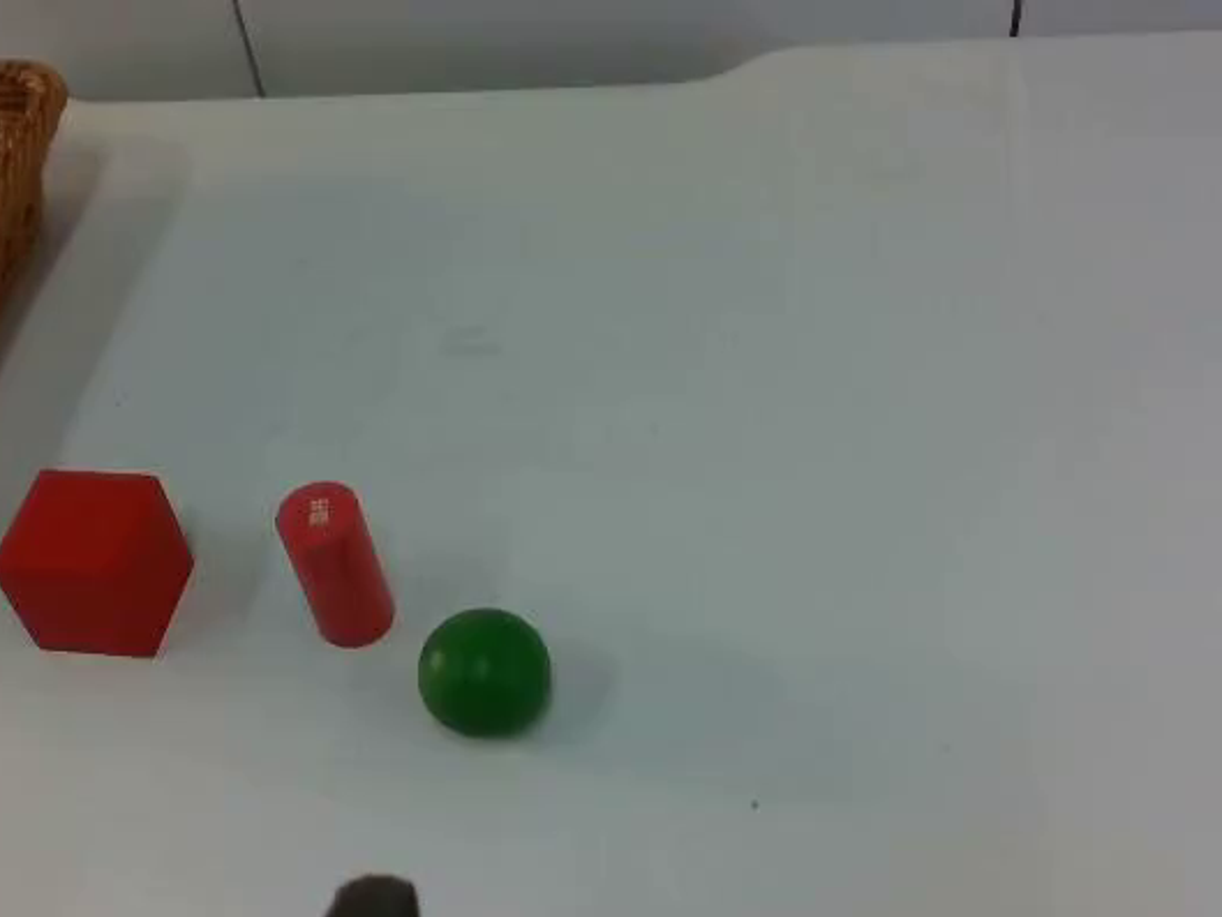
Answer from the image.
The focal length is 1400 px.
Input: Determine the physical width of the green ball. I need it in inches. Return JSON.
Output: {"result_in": 1.7}
